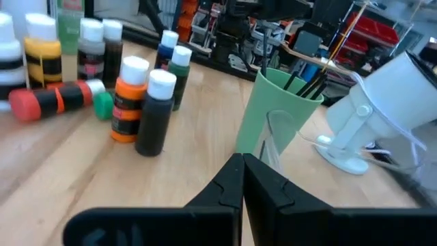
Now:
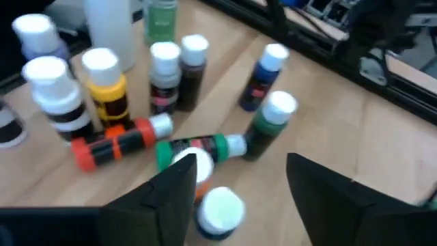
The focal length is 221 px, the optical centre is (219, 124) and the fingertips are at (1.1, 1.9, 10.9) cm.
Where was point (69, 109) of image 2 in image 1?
[11, 57]
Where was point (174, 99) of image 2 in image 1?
[101, 69]
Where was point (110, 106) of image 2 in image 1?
[45, 66]
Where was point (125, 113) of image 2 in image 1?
[60, 76]
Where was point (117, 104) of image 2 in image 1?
[52, 65]
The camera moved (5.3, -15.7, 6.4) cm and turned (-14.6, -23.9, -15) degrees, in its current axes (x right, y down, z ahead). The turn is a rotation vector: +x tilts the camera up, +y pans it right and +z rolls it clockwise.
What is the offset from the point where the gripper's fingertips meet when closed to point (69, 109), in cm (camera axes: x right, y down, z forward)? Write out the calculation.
Match in image 1: (11, 57)
Lens distortion: small
Without the rotation = (11, 57) rotated by (14.6, 23.9, 15) degrees = (153, -23)
Parallax in y = -23 − 109 = -132 px
Pixels from centre = -23 − 124 = -147 px
Depth = (focal length × move down − pixels from centre × move ahead) ÷ parallax = (221 × (-15.7) − (-147) × 6.4) ÷ (-132) = (-3469.7 − (-940.8)) ÷ (-132) = -2528.9 ÷ (-132) = 19.2 cm
Right of the camera ≈ -13.2 cm
Down from the camera ≈ -1.3 cm
From the fingertips = (right, down, depth) − fingertips = (-13.2, -1.3, 19.2) − (1.1, 1.9, 10.9) = (-14.3, -3.2, 8.3) cm
Between the fingers? no
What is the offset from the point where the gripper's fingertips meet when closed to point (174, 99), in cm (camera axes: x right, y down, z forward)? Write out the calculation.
Match in image 1: (101, 69)
Lens distortion: small
Without the rotation = (101, 69) rotated by (14.6, 23.9, 15) degrees = (220, -4)
Parallax in y = -4 − 99 = -103 px
Pixels from centre = -4 − 124 = -128 px
Depth = (focal length × move down − pixels from centre × move ahead) ÷ parallax = (221 × (-15.7) − (-128) × 6.4) ÷ (-103) = (-3469.7 − (-819.2)) ÷ (-103) = -2650.5 ÷ (-103) = 25.7 cm
Right of the camera = (x − centre x) × depth ÷ focal length = (174 − 219) × 25.7 ÷ 221 = -5.2 cm
Down from the camera = (y − centre y) × depth ÷ focal length = (99 − 124) × 25.7 ÷ 221 = -2.9 cm
From the fingertips = (right, down, depth) − fingertips = (-5.2, -2.9, 25.7) − (1.1, 1.9, 10.9) = (-6.3, -4.8, 14.8) cm
Between the fingers? no
